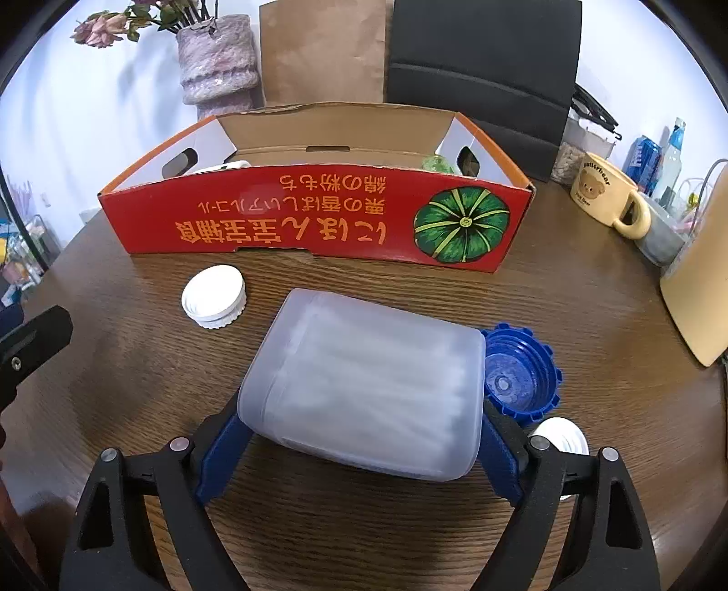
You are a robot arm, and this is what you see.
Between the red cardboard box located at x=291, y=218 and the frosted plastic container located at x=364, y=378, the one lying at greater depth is the red cardboard box.
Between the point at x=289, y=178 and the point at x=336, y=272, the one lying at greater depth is the point at x=336, y=272.
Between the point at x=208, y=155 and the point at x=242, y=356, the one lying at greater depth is the point at x=208, y=155.
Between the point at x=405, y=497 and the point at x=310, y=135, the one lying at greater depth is the point at x=310, y=135.
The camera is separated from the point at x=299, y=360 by 9 centimeters.
